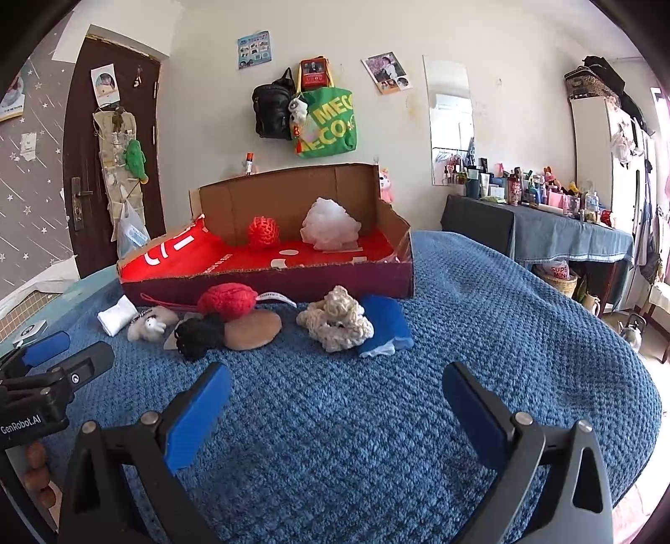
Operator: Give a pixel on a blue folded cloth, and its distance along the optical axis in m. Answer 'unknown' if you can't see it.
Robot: (387, 324), 0.184 m
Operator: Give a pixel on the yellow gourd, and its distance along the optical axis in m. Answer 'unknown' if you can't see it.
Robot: unknown
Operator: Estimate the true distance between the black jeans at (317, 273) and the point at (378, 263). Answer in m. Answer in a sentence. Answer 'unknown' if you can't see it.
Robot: unknown
